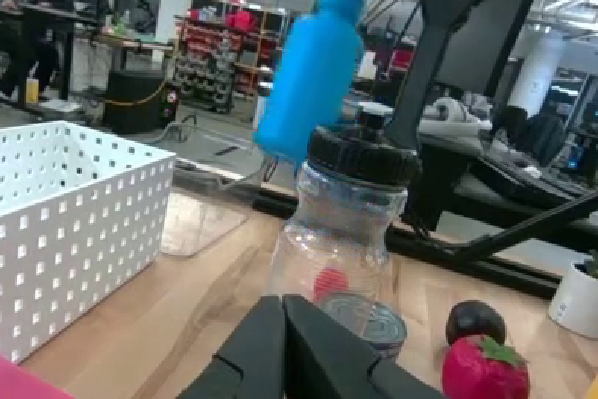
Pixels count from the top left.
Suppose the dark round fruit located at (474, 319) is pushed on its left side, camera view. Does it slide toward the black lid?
No.
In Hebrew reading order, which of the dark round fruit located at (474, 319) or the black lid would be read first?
The dark round fruit.
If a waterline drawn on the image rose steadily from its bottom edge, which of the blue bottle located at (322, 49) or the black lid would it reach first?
The black lid.
